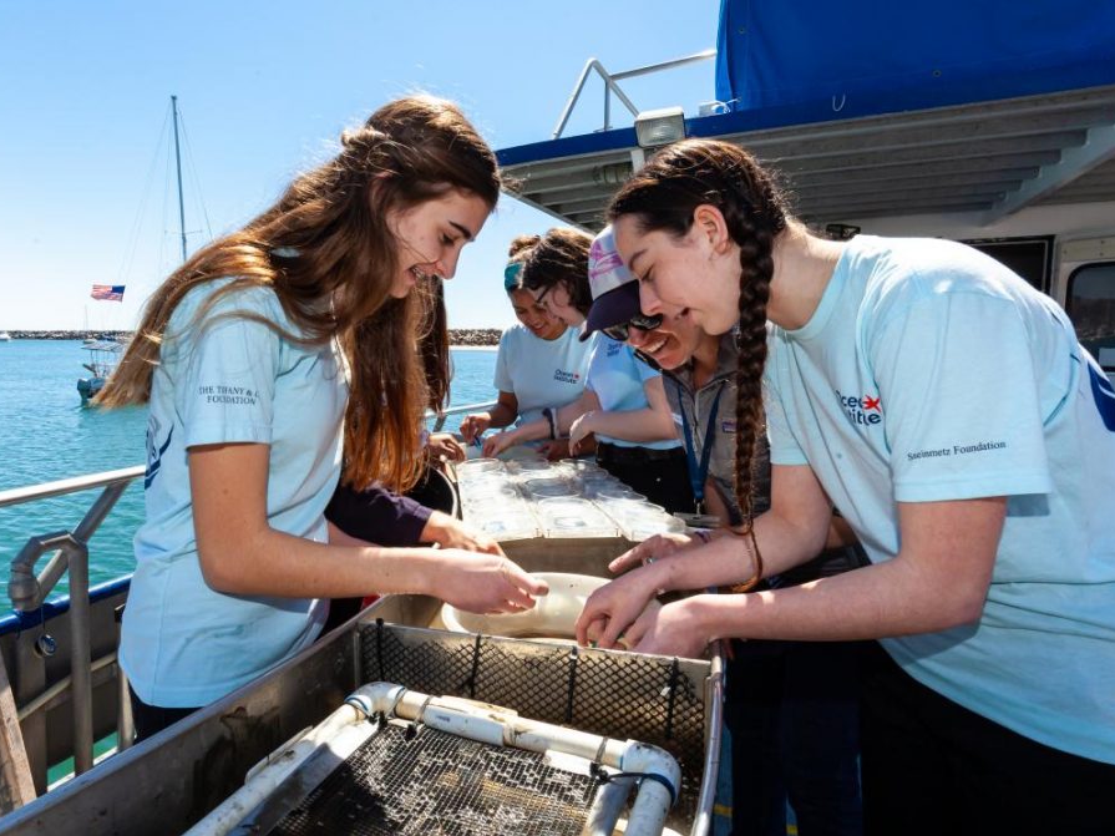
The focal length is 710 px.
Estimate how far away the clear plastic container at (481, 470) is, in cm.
325.4
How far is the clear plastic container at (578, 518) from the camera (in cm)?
229.0
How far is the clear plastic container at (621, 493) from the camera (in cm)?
268.0
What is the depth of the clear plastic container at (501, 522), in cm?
227.9
